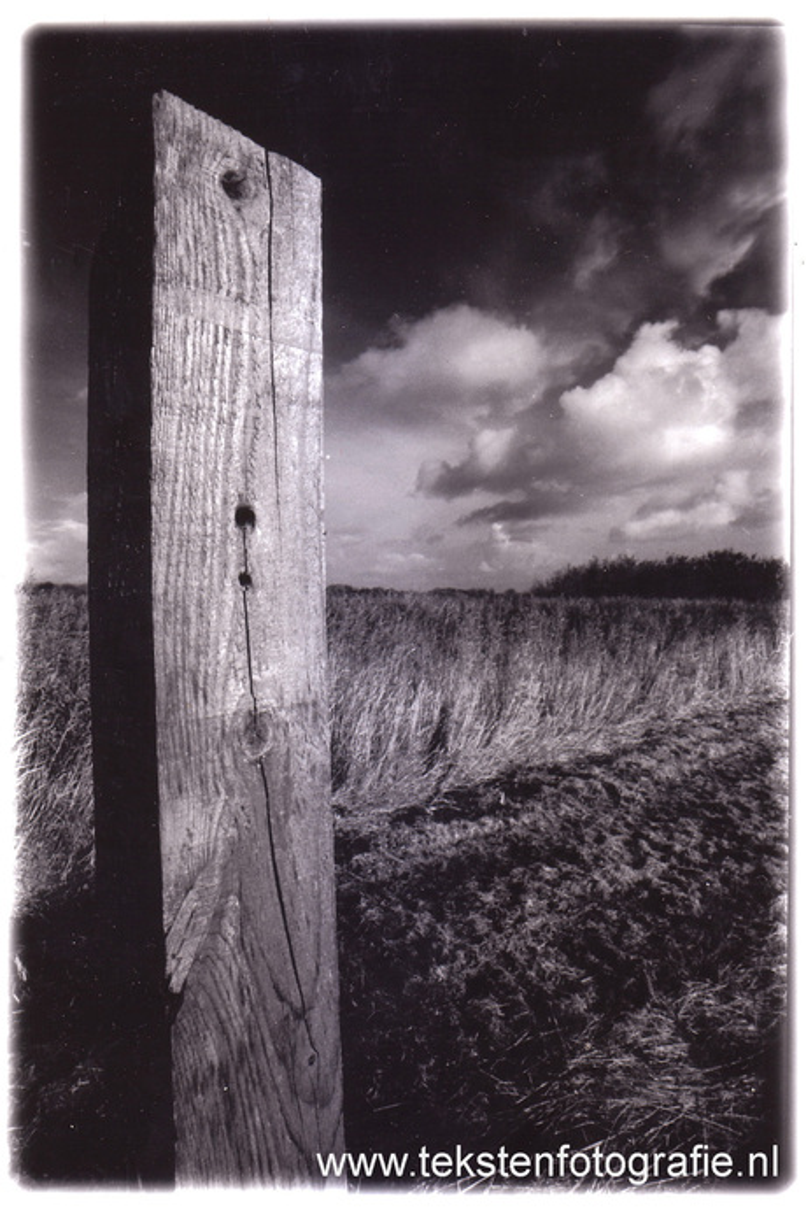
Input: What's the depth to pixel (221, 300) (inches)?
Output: Depth: 28.6 in.
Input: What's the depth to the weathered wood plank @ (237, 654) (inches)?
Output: Depth: 29.2 in.
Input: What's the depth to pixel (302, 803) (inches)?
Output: Depth: 31.5 in.
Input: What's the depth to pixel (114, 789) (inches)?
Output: Depth: 28.5 in.
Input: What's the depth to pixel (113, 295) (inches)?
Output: Depth: 28.3 in.
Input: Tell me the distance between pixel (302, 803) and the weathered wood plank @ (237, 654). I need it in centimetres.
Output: ~17.5 cm
